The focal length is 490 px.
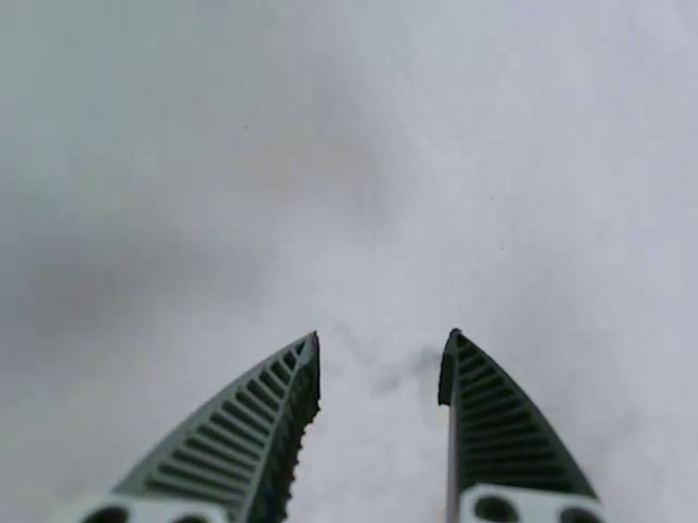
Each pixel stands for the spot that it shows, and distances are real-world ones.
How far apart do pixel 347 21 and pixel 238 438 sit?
0.16 m

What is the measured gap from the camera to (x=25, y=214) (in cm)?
17.5

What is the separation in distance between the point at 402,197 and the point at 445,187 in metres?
0.02

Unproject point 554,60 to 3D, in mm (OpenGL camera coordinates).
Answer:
(81, 80, -195)

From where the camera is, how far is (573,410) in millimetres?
195

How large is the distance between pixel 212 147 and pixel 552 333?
0.487 ft

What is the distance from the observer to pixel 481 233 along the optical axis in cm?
19.1

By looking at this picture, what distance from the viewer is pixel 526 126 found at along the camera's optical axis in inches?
7.63

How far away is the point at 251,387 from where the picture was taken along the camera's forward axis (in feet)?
0.34

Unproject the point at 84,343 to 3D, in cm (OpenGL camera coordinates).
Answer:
(-9.4, -2.9, -17.6)

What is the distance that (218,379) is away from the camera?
180mm

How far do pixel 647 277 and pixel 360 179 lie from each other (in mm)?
122

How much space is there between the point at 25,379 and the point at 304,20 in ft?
0.54

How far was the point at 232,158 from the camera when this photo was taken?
18.2 cm

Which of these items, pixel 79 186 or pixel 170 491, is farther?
pixel 79 186

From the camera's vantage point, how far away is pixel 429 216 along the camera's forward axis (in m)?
0.19

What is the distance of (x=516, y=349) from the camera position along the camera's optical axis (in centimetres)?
19.2

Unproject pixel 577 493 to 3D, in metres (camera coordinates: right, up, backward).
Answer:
(0.036, -0.037, -0.079)

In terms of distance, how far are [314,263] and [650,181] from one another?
139 millimetres

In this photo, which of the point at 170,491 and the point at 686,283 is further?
the point at 686,283

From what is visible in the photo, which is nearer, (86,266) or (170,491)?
(170,491)
